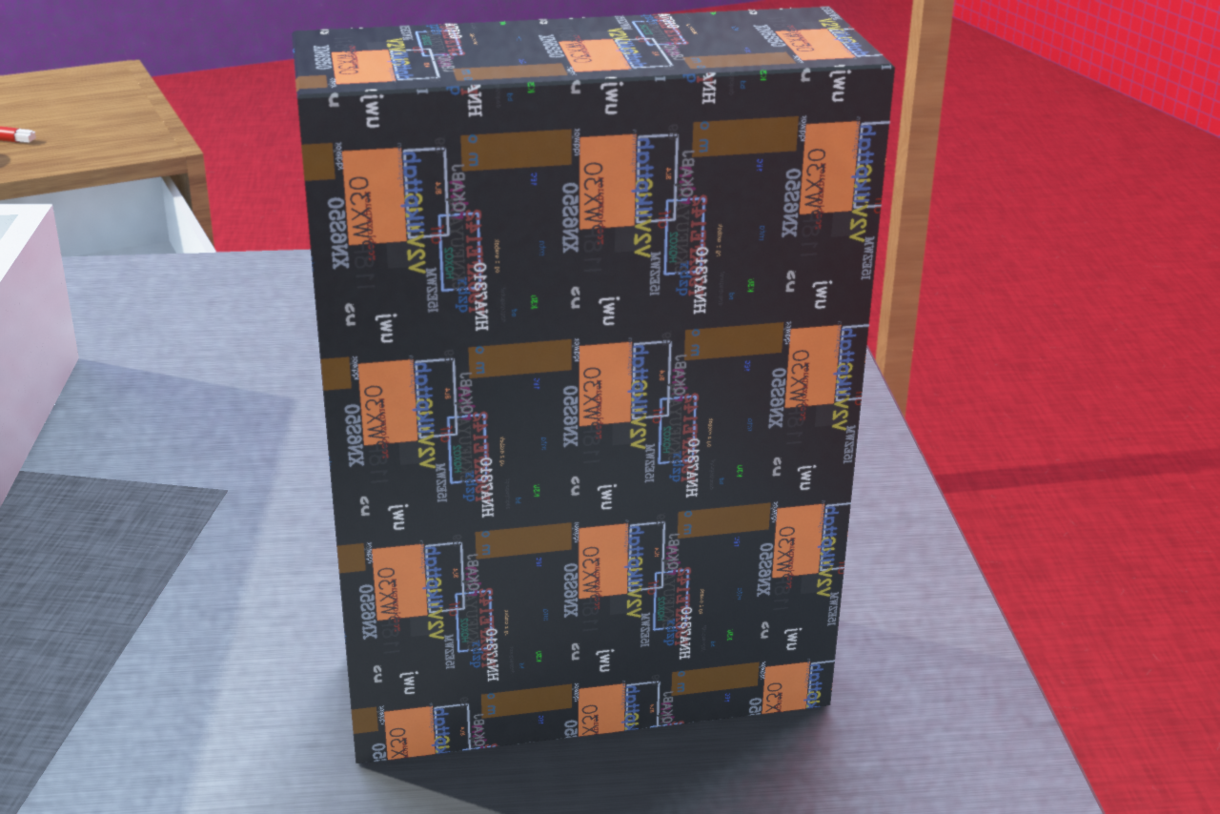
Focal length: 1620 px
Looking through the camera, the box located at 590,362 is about 45 centimeters away.
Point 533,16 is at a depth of 373 centimeters.
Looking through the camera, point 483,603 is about 48 centimeters away.
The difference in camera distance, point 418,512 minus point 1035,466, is -164 centimeters.
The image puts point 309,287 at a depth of 80 centimeters.
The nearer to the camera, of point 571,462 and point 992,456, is point 571,462.
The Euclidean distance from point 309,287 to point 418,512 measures 36 centimeters.
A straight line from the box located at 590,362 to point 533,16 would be 340 centimeters long.
